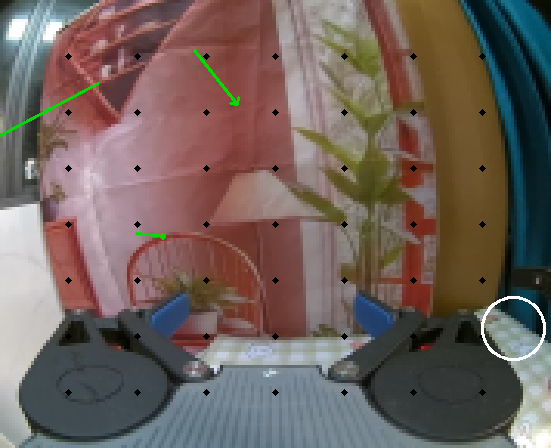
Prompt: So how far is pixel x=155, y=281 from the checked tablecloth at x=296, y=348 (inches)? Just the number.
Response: 17

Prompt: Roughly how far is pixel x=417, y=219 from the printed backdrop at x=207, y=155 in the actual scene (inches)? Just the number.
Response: 22

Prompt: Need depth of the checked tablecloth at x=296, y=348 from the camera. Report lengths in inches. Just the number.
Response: 25

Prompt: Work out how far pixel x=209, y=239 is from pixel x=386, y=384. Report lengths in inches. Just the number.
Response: 24

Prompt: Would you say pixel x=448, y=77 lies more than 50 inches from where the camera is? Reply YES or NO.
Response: NO

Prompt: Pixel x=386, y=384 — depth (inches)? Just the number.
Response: 2

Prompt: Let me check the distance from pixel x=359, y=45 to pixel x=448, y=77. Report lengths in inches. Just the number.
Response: 11

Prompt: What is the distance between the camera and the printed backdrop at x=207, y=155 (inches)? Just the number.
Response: 23

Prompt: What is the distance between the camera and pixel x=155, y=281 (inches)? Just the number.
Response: 26

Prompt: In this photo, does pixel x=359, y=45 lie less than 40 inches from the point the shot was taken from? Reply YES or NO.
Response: YES

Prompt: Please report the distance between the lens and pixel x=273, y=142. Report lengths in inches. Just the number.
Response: 23

